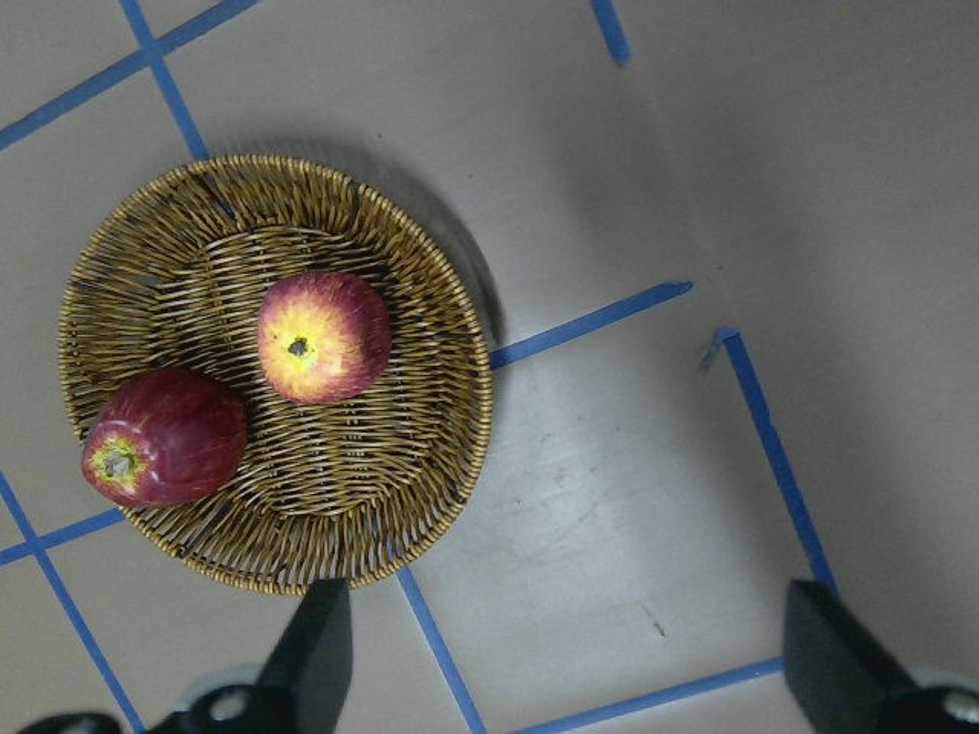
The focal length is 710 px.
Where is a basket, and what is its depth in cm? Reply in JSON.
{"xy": [344, 488], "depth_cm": 43.7}
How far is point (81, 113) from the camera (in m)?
0.409
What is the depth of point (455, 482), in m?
0.400
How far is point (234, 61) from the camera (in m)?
0.391
